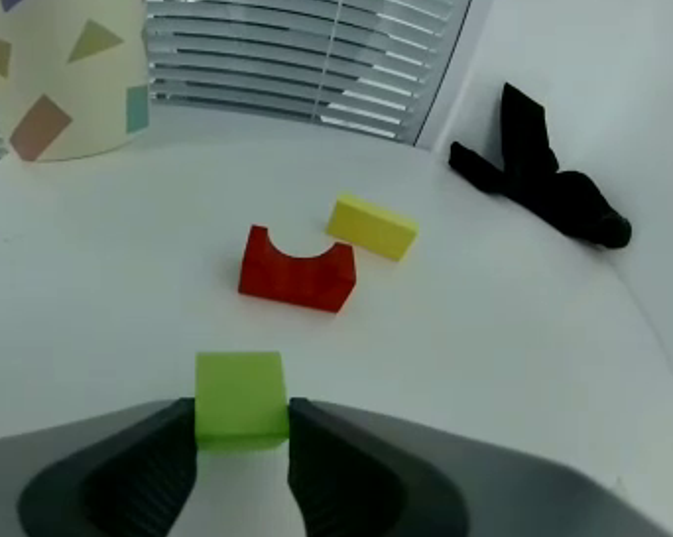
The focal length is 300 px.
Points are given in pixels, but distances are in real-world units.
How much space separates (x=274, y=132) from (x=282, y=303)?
251 mm

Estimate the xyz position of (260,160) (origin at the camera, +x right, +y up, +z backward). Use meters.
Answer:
(-0.071, 0.108, -0.276)

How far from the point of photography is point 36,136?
0.522 ft

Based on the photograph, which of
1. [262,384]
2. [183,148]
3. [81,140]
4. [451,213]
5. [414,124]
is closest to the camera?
[262,384]

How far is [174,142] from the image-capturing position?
0.845ft

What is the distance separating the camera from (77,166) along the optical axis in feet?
0.62

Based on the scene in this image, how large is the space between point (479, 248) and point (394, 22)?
316 mm

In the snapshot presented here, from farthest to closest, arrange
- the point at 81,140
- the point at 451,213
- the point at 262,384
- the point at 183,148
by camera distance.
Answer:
the point at 451,213
the point at 183,148
the point at 81,140
the point at 262,384

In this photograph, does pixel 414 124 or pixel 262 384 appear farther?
pixel 414 124

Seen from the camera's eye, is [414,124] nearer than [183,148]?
No

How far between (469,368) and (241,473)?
14.3 cm

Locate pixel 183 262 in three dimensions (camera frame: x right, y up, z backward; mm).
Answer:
(-91, 3, -163)

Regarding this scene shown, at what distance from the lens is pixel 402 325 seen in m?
0.19

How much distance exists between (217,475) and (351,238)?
6.82 inches

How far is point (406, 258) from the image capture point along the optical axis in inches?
9.32

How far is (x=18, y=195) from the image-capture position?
14.4 cm

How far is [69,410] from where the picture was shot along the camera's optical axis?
87 millimetres

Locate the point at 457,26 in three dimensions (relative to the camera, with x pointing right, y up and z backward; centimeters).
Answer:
(18.8, 32.3, -34.7)

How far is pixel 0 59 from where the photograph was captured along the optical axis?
10.3 cm

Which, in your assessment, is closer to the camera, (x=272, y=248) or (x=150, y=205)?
(x=272, y=248)

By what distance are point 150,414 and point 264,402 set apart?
0.04 m

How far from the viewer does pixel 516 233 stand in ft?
1.13

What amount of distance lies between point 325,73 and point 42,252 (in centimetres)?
40.8
